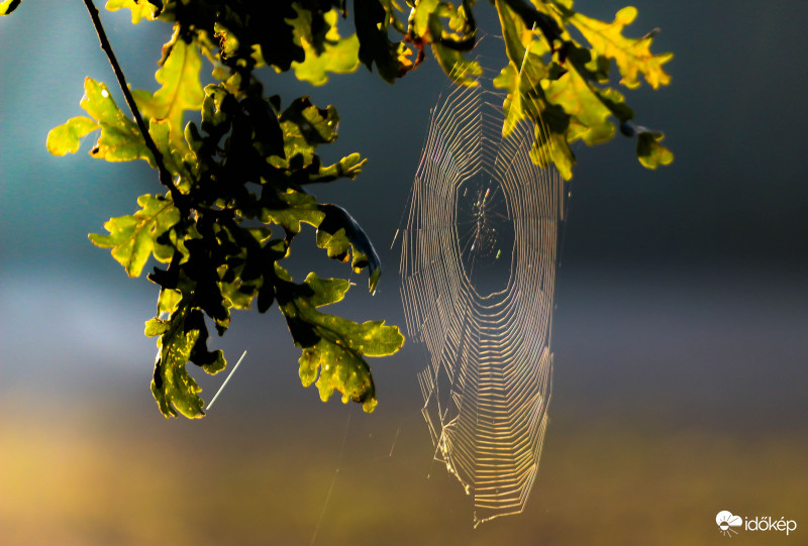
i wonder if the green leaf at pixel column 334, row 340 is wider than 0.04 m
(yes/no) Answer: Yes
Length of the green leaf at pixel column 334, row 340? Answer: 0.088 m
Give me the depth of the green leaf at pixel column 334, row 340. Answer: 0.518 m
